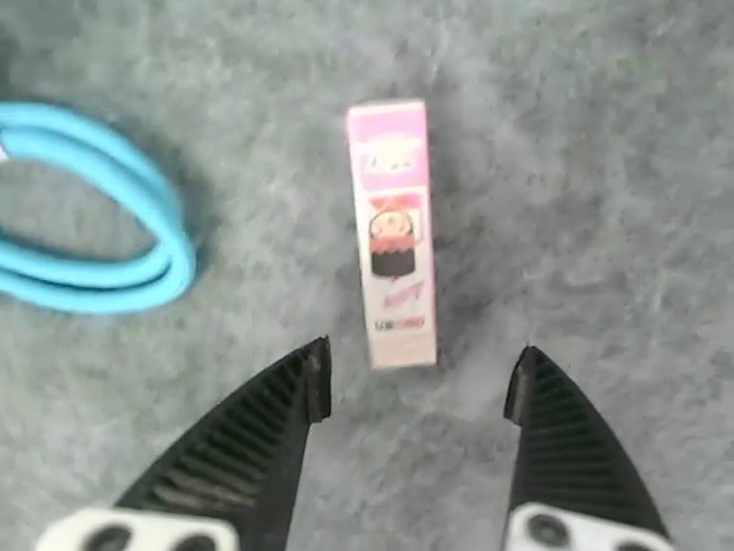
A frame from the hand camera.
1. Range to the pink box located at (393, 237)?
I'd say 115 mm.
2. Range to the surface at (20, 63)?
I'd say 117 mm.
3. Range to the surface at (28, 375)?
I'd say 138 mm.
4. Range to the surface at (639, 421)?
I'd say 152 mm.
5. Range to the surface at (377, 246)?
I'd say 116 mm.
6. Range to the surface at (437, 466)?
I'd say 152 mm.
